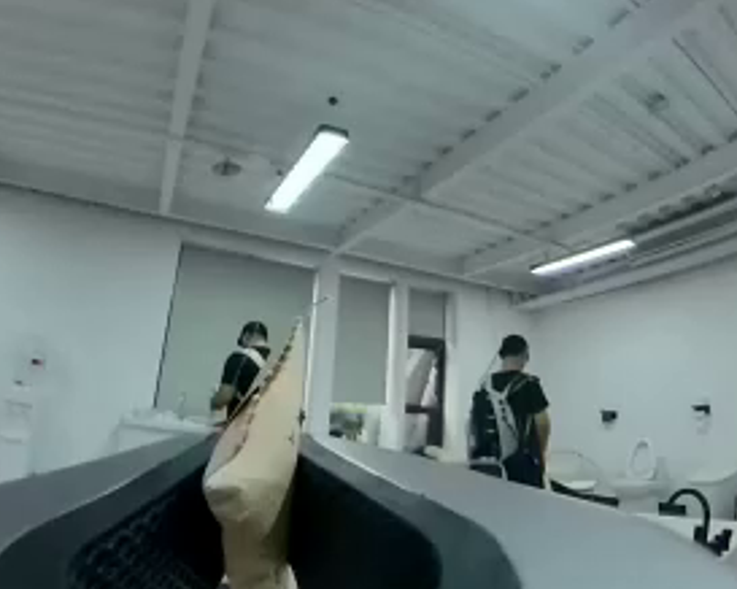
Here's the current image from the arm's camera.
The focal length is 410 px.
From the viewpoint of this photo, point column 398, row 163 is 3.05 metres away.
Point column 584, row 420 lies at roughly 4.68 metres from the camera.
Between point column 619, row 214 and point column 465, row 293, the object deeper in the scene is point column 465, row 293.
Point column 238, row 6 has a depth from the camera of 1.60 metres.
